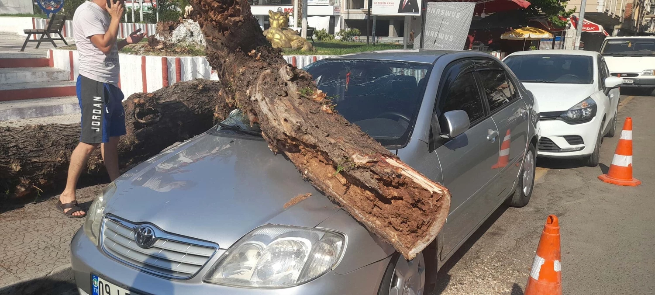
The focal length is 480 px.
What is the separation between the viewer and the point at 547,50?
8.46 metres

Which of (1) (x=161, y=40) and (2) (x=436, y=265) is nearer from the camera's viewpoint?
(2) (x=436, y=265)

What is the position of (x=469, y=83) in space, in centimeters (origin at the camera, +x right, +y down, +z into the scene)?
(113, -51, 385)

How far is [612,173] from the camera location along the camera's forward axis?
605cm

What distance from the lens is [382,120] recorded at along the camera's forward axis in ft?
10.6

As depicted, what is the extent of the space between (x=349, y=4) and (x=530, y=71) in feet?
158

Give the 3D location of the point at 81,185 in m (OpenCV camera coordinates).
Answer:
(-2.50, 0.38, 4.91)

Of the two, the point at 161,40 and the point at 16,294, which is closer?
the point at 16,294

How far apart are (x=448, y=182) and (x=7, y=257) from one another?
10.1 ft

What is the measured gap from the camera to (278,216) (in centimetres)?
235

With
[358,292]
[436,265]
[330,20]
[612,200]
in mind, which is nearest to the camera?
[358,292]

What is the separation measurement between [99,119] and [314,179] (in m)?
2.35

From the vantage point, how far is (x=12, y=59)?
895cm

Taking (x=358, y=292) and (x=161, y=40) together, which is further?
(x=161, y=40)

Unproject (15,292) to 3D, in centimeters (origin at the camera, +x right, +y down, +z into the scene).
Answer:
(-196, 91, 304)

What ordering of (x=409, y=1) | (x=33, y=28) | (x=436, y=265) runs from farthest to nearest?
(x=33, y=28) > (x=409, y=1) > (x=436, y=265)

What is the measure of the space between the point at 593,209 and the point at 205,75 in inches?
255

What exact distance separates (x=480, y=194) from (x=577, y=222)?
176cm

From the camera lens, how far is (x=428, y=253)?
2881 mm

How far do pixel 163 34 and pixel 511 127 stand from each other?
9763 mm

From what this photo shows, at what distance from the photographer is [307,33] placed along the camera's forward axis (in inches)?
1023

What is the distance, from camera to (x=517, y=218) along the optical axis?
482 centimetres

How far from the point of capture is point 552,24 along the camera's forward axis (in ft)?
77.7
